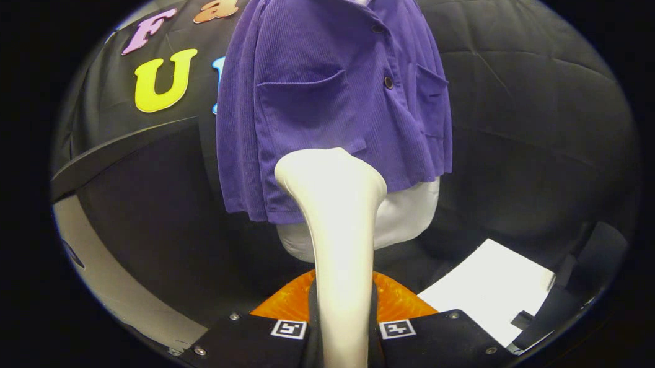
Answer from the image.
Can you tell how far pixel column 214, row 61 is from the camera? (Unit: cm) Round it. 57 centimeters
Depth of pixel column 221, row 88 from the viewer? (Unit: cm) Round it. 24 centimeters
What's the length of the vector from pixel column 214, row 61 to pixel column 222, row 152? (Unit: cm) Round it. 66 centimeters
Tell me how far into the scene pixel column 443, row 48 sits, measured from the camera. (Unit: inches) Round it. 22 inches
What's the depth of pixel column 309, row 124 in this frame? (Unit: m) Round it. 0.26 meters
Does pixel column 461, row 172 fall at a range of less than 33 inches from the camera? Yes
